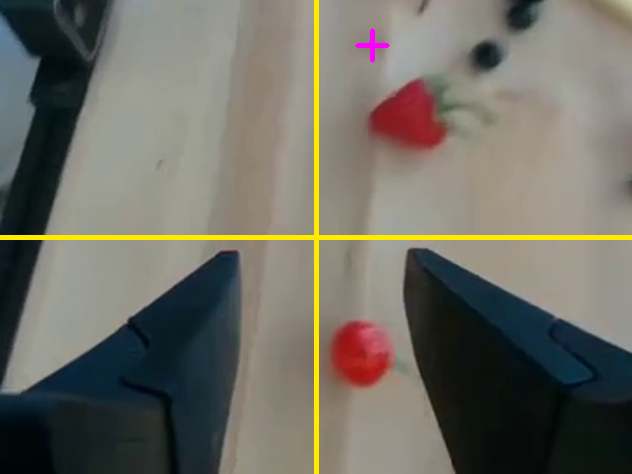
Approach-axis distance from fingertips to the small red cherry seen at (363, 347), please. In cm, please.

Approx. 8.6cm.

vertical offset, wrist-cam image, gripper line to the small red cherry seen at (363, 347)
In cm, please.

Down: 8.0cm.

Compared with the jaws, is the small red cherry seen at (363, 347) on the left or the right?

Right.

